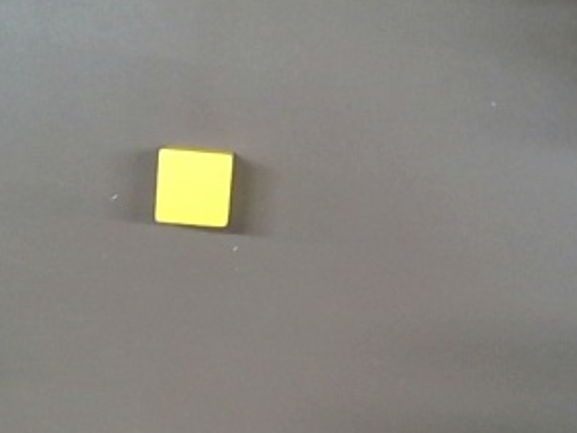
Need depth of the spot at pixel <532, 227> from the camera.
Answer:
The depth of the spot at pixel <532, 227> is 57.3 centimetres.
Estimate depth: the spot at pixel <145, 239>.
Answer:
The range from the camera to the spot at pixel <145, 239> is 56.9 centimetres.
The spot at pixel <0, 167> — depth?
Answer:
Seen from the camera, the spot at pixel <0, 167> lies at a depth of 56.1 centimetres.
